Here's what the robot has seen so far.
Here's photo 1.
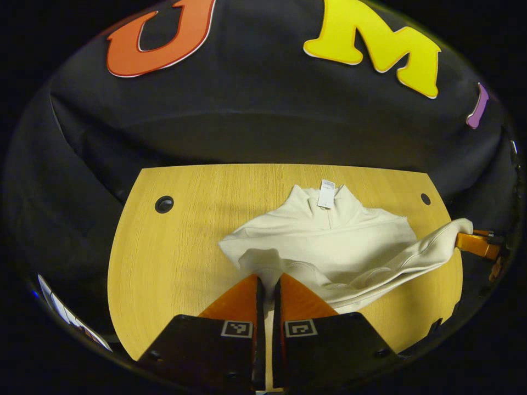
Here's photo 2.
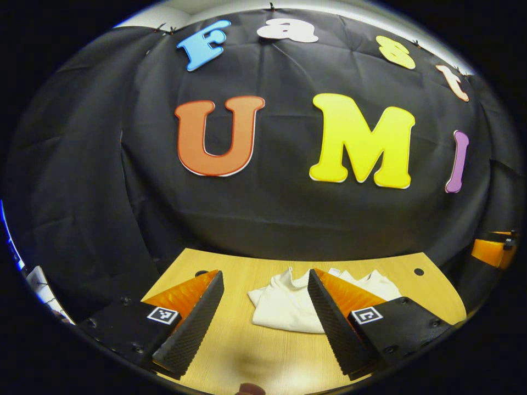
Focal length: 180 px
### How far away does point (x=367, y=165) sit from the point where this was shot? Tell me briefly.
0.341 meters or so.

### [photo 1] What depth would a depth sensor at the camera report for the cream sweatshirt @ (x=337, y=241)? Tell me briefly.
0.301 meters, roughly.

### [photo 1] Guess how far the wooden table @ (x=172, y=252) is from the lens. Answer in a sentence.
That's 0.298 meters.

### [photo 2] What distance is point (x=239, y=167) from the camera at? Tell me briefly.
Roughly 0.415 meters from the viewpoint.

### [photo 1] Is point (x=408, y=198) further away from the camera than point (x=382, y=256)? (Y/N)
Y.

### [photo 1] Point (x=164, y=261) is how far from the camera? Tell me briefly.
Around 0.286 meters.

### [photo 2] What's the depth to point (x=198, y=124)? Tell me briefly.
0.403 meters or so.

